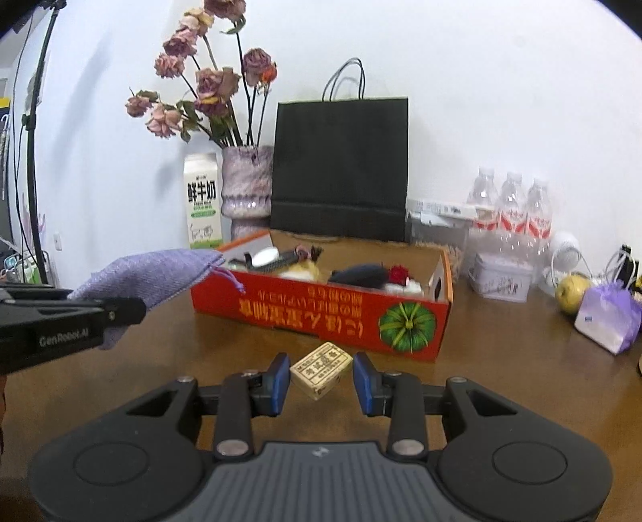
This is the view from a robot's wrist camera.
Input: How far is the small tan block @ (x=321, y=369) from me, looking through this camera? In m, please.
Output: 0.144 metres
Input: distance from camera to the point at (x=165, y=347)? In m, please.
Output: 0.307 metres
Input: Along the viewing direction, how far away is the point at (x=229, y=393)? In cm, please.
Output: 8.2 centimetres
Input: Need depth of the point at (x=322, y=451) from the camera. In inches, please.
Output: 2.2 inches
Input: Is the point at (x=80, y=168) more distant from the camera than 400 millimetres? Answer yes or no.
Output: Yes
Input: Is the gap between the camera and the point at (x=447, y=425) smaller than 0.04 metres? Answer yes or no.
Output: No
